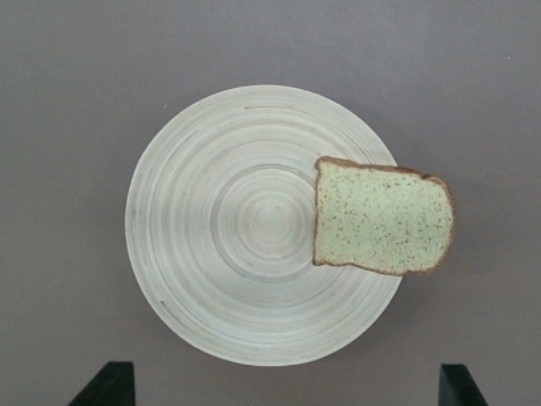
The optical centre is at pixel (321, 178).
How far is the bread from the closed-fingertip point along each camera axis (x right, y down, z forward)? Report x, y, z in millimeters, measured from the fingertips.
Answer: [73, -22, 353]
